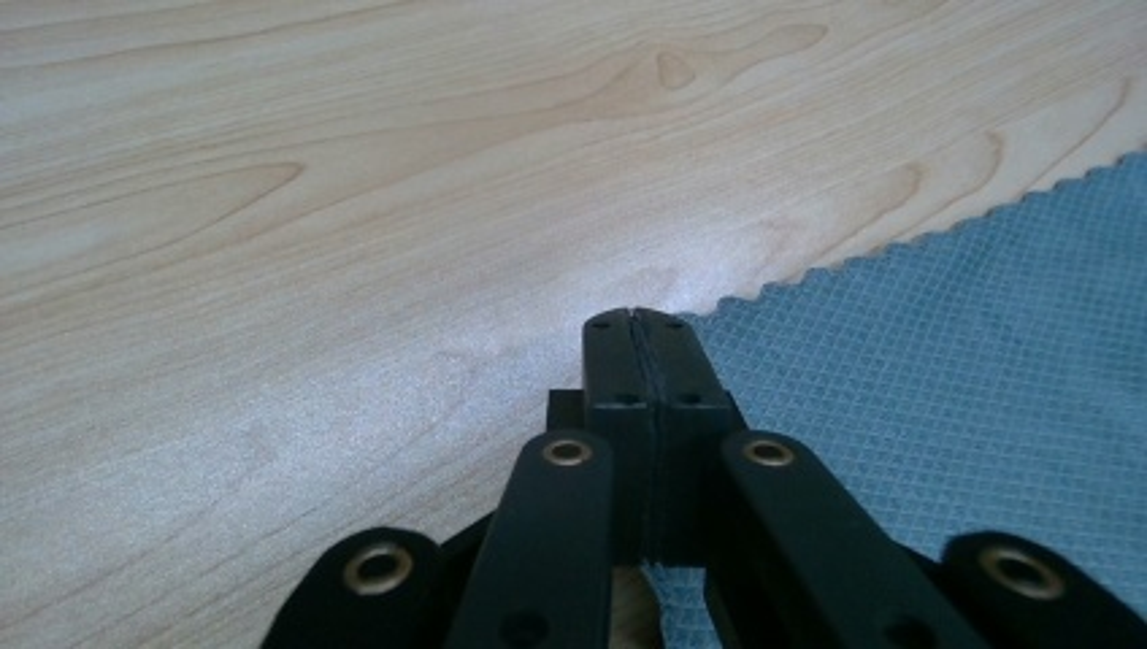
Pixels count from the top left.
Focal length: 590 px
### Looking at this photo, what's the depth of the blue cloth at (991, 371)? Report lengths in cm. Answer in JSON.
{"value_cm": 13.7}

